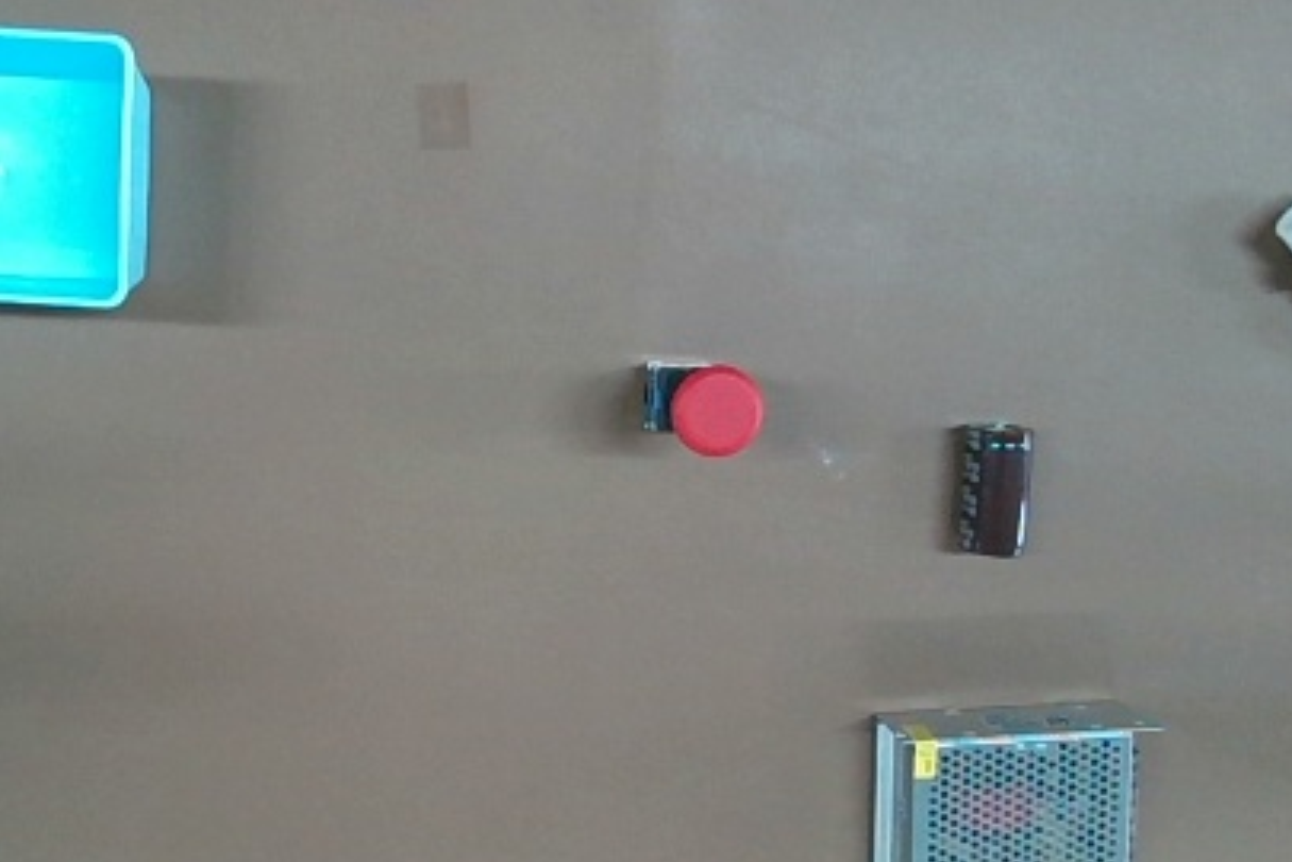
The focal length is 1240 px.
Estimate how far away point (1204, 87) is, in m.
0.585
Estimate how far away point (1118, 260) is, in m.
0.595
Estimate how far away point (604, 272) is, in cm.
58.3
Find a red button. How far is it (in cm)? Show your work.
Pixel: (716, 413)
Opposite edges: (671, 410), (764, 410)
Size in pixels = 764 − 671 = 93 px
True size ≈ 3.9 cm
Distance = focal length × true size ÷ size in pixels = 1240 × 3.9 ÷ 93 = 52.0 cm
